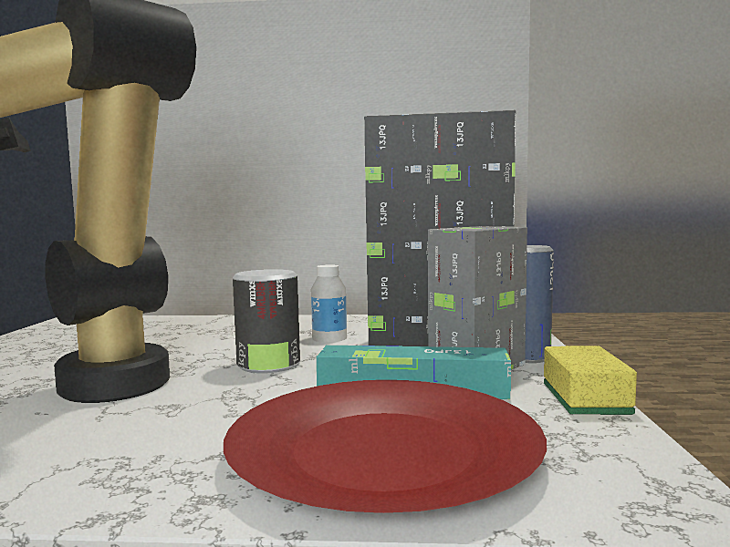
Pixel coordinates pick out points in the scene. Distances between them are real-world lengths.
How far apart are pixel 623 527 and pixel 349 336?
50.9cm

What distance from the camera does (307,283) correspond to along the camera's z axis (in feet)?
3.43

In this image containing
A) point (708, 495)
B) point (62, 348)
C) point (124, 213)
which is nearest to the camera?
point (708, 495)

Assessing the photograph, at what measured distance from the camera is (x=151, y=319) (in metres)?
0.95

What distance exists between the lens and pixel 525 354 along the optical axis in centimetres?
64.8

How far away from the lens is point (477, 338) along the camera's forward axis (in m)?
0.58

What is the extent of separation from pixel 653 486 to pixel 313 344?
0.47m

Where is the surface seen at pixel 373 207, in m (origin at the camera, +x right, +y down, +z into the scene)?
(0.011, -0.083, 0.703)

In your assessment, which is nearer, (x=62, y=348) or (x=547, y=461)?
(x=547, y=461)

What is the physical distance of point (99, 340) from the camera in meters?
0.56

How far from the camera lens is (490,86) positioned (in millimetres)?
981

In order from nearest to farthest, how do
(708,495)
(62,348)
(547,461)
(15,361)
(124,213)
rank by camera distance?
(708,495) < (547,461) < (124,213) < (15,361) < (62,348)

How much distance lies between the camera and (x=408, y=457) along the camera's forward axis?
40.6 cm

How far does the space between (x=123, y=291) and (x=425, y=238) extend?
13.81 inches

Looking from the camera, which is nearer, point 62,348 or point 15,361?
point 15,361

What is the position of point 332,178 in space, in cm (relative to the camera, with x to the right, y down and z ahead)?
(-5.9, -17.3, 101.8)

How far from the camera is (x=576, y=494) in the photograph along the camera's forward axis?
0.36 meters

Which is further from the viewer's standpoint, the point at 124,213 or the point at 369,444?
the point at 124,213

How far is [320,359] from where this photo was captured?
1.813ft

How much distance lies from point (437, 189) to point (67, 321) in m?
0.43

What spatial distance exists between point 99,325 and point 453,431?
14.09 inches

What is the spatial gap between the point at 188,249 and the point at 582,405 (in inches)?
30.83

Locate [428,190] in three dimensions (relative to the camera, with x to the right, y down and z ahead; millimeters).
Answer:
(78, -102, 691)
